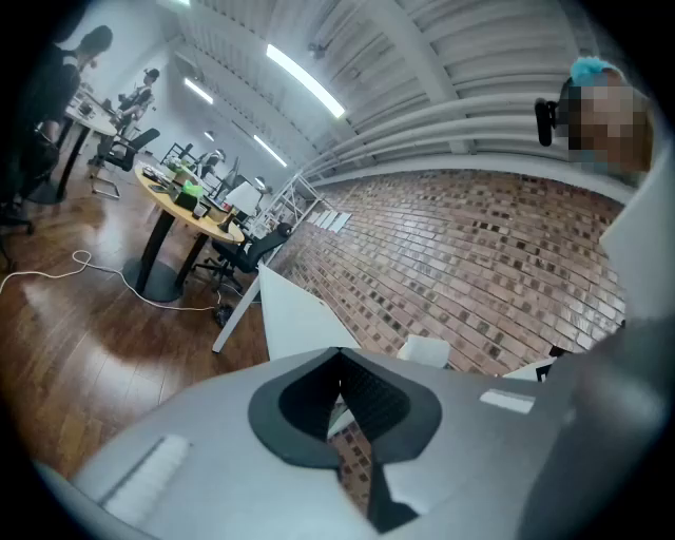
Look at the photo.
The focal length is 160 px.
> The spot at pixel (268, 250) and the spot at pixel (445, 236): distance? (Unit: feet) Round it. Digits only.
6
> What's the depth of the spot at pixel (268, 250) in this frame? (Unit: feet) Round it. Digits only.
6
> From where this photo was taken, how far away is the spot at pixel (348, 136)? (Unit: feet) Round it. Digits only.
7
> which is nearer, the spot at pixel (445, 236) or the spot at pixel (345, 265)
spot at pixel (445, 236)
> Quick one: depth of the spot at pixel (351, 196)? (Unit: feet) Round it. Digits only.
7
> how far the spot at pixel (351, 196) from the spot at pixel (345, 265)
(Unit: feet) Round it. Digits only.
4
